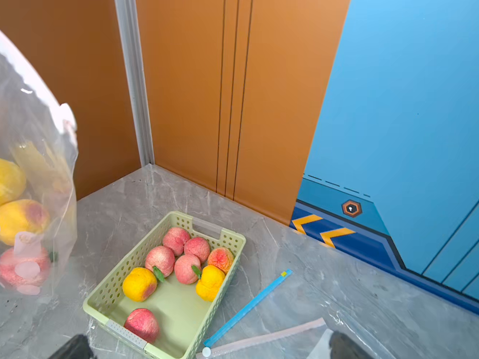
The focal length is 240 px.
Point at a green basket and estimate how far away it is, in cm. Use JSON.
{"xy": [184, 312], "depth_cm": 50.3}
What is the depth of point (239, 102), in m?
0.665
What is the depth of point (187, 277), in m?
0.520
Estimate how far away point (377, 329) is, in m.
0.489
